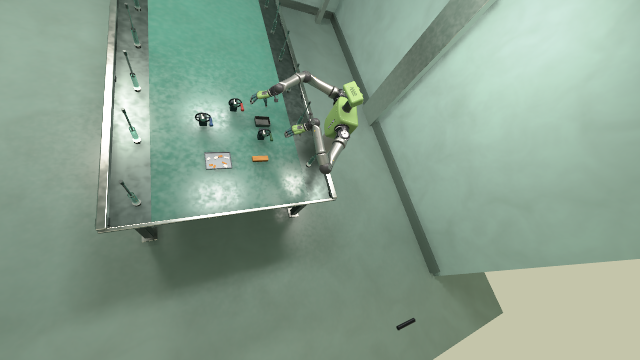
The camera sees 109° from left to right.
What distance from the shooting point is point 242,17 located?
8.468 ft

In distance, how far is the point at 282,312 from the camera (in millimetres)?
2305

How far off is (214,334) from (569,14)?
4011mm

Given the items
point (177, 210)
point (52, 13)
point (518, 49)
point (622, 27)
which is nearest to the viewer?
point (177, 210)

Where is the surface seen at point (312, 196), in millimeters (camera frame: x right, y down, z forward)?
(-65, 142, 2002)

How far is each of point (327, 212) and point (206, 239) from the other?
140.5 cm

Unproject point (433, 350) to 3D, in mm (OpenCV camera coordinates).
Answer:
(1357, 2038, 2780)

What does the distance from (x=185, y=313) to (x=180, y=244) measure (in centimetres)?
59.6

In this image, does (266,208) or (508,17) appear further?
(508,17)

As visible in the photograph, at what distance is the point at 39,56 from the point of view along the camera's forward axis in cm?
238.0

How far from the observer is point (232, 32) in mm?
2424

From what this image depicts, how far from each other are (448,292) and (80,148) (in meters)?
4.565

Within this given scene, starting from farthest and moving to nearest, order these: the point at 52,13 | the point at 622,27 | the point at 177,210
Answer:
the point at 52,13
the point at 622,27
the point at 177,210

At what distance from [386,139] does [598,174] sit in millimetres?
2359

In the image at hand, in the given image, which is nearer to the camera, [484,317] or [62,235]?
[62,235]

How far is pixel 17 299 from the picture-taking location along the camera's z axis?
1.666 meters

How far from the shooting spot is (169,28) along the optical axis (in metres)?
2.124

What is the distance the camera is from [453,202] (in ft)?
9.514

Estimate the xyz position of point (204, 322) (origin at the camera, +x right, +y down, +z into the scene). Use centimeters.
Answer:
(-100.9, 124.5, 203.2)

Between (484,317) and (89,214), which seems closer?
(89,214)

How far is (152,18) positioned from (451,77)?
317.9 centimetres

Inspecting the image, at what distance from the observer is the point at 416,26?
3165mm

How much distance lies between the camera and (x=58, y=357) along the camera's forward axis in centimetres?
163.2
